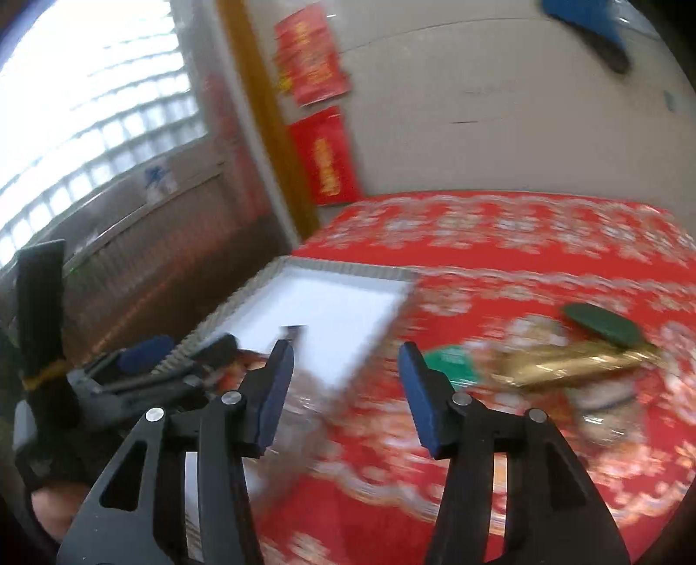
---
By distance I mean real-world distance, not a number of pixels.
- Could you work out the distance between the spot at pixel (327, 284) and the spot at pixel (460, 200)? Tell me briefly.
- Estimated: 0.333 metres.
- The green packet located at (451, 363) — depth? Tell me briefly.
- Estimated at 0.196 metres.
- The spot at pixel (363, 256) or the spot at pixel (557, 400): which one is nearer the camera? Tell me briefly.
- Pretty sure it's the spot at pixel (557, 400).
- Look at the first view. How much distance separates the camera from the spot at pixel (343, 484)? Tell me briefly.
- The depth is 0.153 metres.
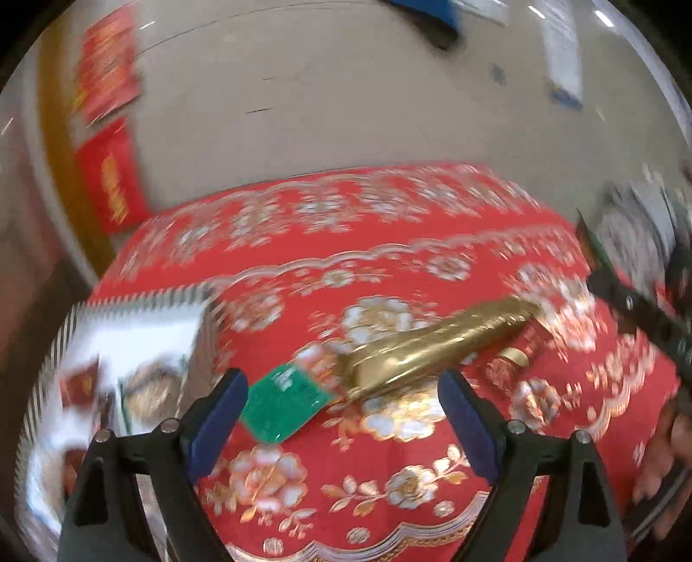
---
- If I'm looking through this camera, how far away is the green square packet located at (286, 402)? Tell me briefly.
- Maybe 0.153 metres.
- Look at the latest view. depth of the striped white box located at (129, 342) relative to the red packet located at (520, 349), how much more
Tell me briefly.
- Around 0.035 metres deeper.
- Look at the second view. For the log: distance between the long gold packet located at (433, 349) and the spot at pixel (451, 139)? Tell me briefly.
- I get 0.556 metres.
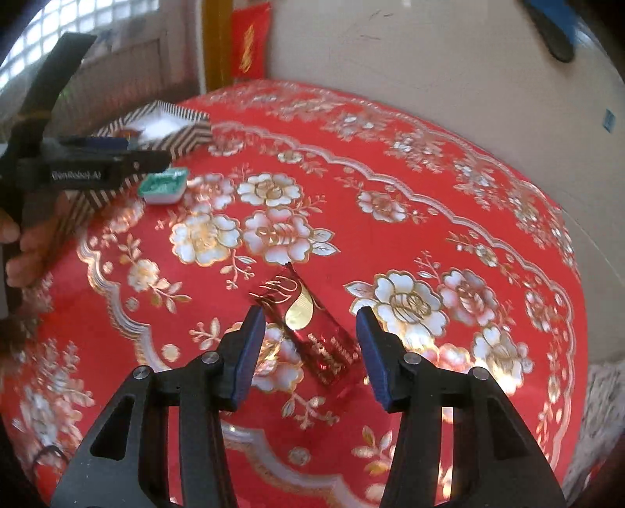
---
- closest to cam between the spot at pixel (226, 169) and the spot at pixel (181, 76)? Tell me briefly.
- That would be the spot at pixel (226, 169).
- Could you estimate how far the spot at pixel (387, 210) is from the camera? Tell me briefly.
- I'd say 0.211 metres.
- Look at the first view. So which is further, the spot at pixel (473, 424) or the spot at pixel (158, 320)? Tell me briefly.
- The spot at pixel (158, 320) lies farther out.
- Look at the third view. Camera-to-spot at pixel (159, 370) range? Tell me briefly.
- Around 0.113 metres.
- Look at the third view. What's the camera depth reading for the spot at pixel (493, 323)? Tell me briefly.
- About 0.145 metres.
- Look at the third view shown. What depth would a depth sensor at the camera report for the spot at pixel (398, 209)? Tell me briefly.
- 0.214 metres or so.
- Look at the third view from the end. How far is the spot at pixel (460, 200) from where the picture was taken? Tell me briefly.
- The depth is 0.489 metres.
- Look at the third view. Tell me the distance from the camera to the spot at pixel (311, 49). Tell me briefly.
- It's 0.434 metres away.
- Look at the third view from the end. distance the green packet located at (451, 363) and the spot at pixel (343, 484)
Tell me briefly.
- They're about 0.125 metres apart.
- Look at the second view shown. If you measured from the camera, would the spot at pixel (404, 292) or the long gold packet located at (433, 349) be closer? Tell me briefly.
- Closer: the long gold packet located at (433, 349)
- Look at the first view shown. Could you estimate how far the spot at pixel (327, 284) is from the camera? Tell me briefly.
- Maybe 0.364 metres.
